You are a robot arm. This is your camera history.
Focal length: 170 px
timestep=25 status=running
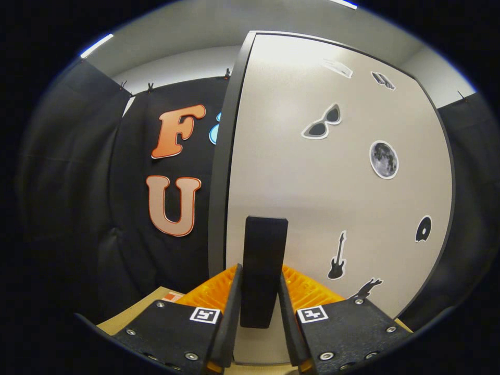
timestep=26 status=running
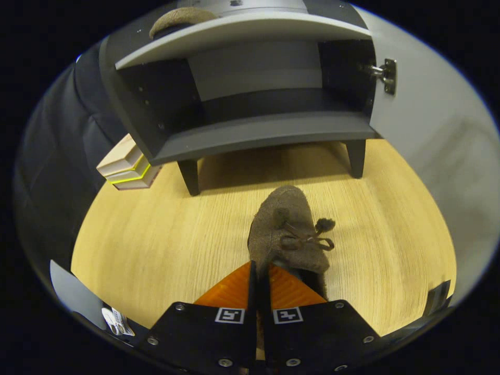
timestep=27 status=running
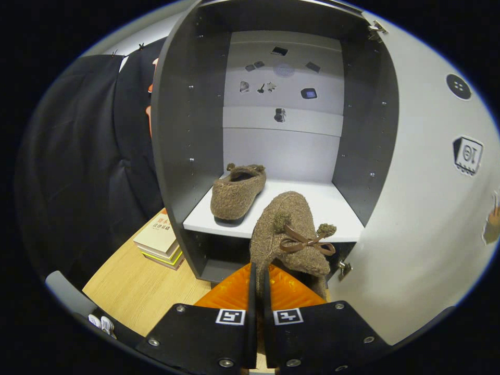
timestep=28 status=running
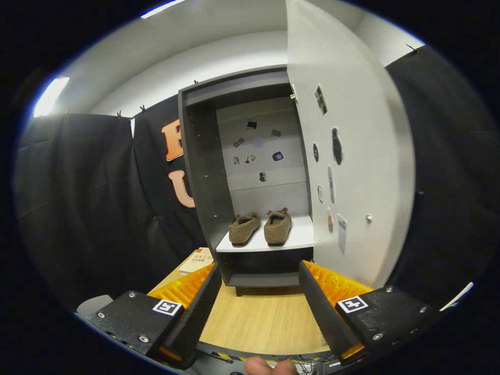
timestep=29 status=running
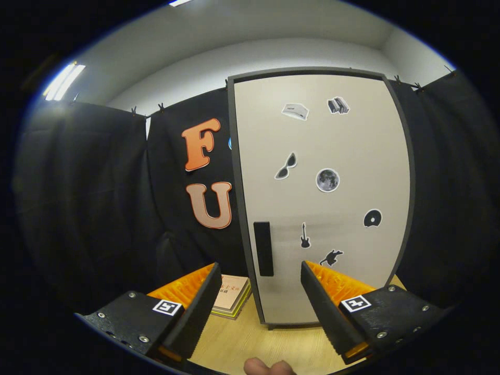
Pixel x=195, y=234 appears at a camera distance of 92.4 centimeters.
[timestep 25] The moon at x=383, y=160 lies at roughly 14.0 centimeters from the camera.
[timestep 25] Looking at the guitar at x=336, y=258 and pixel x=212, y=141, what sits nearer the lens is the guitar at x=336, y=258.
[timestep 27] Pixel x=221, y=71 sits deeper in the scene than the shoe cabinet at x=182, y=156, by 7.3 centimeters.
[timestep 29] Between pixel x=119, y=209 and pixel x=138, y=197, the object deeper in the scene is pixel x=138, y=197.
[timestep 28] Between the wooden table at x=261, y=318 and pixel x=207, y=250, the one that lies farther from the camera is pixel x=207, y=250.
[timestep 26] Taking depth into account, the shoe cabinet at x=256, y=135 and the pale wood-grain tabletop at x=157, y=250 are 26.4 centimeters apart.
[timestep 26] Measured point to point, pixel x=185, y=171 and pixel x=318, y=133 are 21.3 centimeters apart.
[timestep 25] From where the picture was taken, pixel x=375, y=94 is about 14.3 centimeters away.
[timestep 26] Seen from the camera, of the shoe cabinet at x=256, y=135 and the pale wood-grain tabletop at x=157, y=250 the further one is the pale wood-grain tabletop.
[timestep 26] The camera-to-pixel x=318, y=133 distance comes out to 18.5 centimeters.
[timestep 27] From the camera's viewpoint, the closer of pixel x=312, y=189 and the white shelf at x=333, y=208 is the white shelf at x=333, y=208.
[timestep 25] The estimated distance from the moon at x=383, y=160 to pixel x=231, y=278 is 19.7 centimeters.
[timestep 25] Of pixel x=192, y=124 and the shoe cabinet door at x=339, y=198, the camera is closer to the shoe cabinet door at x=339, y=198.
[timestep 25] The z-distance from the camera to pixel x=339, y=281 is 13.6 centimeters.
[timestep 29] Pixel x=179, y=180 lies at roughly 90.5 centimeters from the camera.
